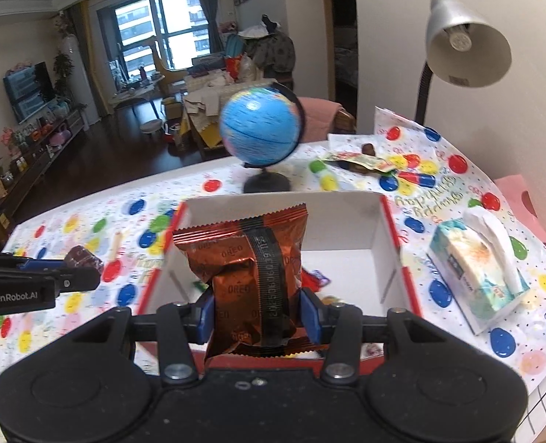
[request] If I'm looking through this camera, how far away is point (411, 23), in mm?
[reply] 616 millimeters
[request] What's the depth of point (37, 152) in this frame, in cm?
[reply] 231.7 centimeters
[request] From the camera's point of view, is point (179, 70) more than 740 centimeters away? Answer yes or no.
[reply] No
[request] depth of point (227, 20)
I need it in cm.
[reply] 361.4 centimeters
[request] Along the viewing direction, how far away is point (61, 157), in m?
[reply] 2.907 meters
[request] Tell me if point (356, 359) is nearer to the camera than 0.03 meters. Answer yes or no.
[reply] No
